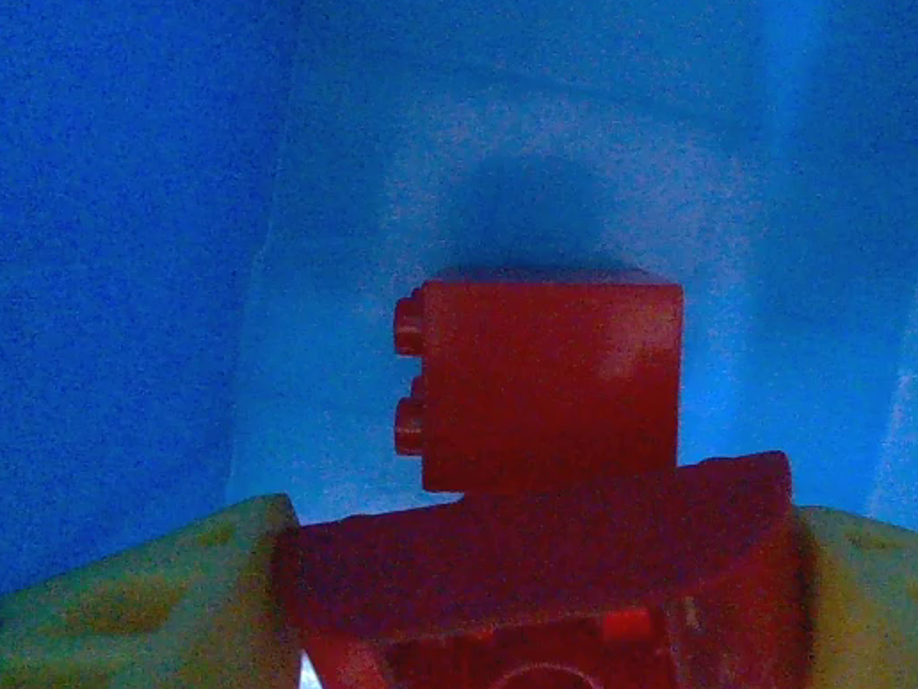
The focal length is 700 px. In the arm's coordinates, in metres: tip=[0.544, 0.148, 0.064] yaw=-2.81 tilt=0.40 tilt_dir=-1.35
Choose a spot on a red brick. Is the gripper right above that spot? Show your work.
Red brick: at (536, 588)
Where the gripper would land: (548, 541)
Offset right in the picture ≈ -0.002 m
Offset up in the picture ≈ 0.004 m
Picture right, in the arm's axes = (cos(yaw), sin(yaw)) = (cos(-2.81), sin(-2.81)) = (-0.946, -0.326)
Picture up, in the arm's axes = (-sin(yaw), cos(yaw)) = (0.326, -0.946)
Move = offset right * picture right + offset up * picture up = -0.002 * (-0.946, -0.326) + 0.004 * (0.326, -0.946) = (0.003, -0.003) m
New position = tip + move = (0.544, 0.148) + (0.003, -0.003) = (0.547, 0.145) m
Distance to move = sqrt(0.003^2 + (-0.003)^2) = 0.004 m
Lined up (within 0.02 m)? 0.004 < 0.02, so yes
